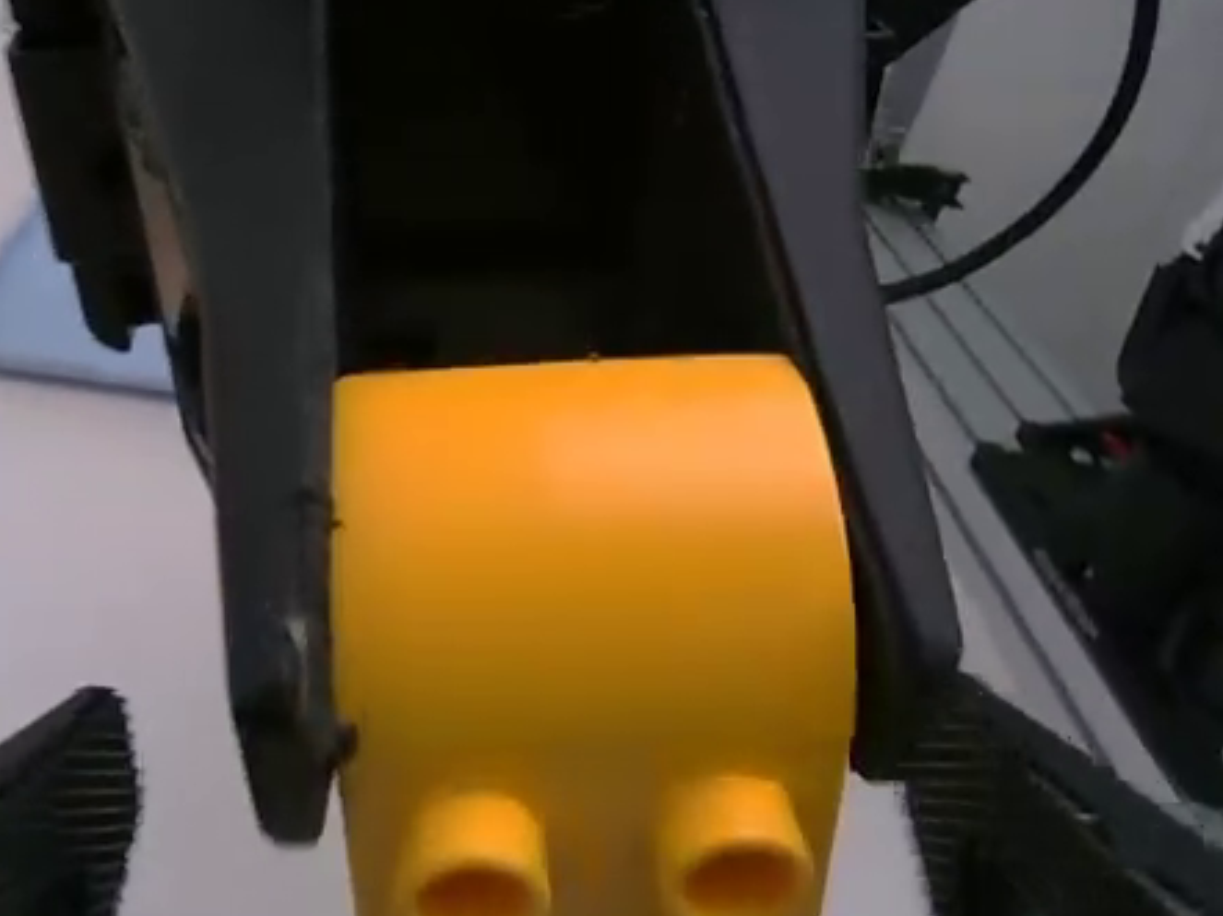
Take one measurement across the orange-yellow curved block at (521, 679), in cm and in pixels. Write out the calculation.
Actual size ≈ 3.1 cm
Edges: (336, 679), (853, 679)
Size in the image = 853 − 336 = 517 px
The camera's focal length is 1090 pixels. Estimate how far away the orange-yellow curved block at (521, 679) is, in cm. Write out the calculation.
Distance = focal length × actual size / size in the image = 1090 × 3.1 / 517 = 6.5 cm
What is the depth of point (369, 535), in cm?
6.5
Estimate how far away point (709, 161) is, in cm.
9.2
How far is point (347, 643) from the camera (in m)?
0.06
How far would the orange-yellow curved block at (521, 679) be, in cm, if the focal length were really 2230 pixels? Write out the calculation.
Distance = focal length × actual size / size in the image = 2230 × 3.1 / 517 = 13.4 cm
